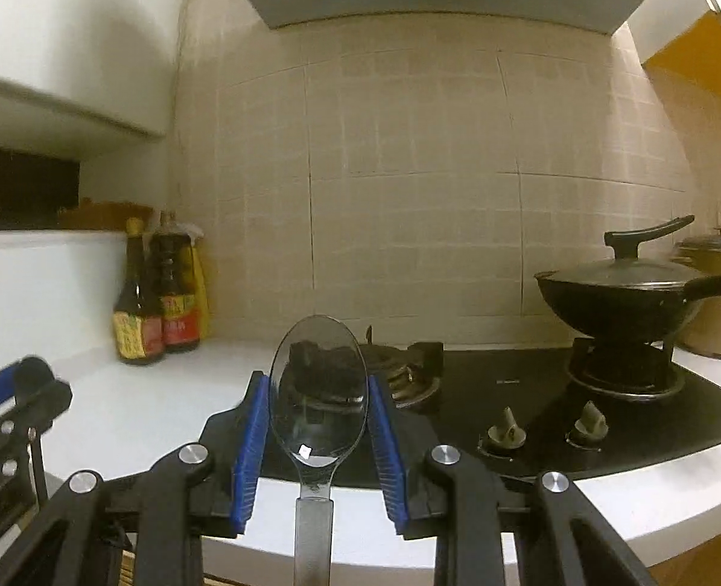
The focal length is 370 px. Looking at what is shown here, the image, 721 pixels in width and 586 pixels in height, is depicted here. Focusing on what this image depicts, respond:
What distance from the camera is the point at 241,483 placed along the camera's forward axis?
0.073 meters

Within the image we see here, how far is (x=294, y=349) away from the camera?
0.122 metres

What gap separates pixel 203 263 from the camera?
0.808 metres

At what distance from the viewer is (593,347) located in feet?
1.585

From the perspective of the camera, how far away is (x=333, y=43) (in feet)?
2.364

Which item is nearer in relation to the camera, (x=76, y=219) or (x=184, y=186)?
(x=76, y=219)

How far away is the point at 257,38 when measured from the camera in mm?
736

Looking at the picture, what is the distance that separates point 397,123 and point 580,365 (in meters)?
0.582

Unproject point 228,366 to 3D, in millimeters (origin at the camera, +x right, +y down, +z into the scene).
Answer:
(-232, 130, 620)

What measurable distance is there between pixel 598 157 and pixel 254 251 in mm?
822

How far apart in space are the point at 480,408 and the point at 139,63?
3.105ft

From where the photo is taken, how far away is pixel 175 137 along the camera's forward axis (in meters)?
0.787

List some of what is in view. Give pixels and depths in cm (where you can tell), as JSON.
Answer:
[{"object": "clear spoon", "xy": [317, 404]}, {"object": "white counter", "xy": [153, 410], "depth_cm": 41.4}]

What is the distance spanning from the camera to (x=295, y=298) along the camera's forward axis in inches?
31.44

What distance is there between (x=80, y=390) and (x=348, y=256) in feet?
1.878

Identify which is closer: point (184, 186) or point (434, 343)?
point (434, 343)

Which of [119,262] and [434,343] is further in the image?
[119,262]

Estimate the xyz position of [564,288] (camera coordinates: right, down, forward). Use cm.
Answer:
(28.0, -0.6, 45.4)
